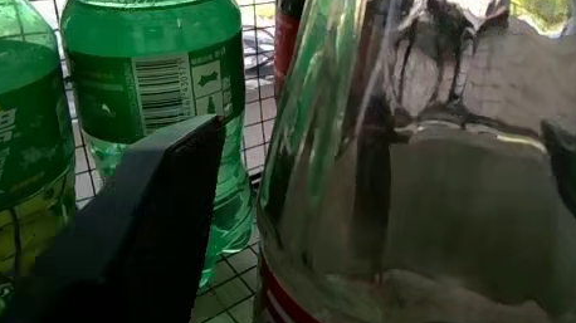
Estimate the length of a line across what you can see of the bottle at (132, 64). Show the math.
Physical span ≈ 5.6 cm
Endpoints: (70, 68), (241, 58)
Span in pixels = √((241 - 70)² + (68 - 58)²) = 171 px
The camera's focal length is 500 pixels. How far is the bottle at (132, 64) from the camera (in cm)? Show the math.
Distance = focal length × physical span / span in pixels = 500 × 5.6 / 171 = 16.4 cm
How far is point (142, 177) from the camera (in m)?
0.07
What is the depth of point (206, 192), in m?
0.09
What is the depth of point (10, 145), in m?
0.14
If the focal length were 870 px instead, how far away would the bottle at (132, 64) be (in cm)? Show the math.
Distance = focal length × physical span / span in pixels = 870 × 5.6 / 171 = 28.5 cm
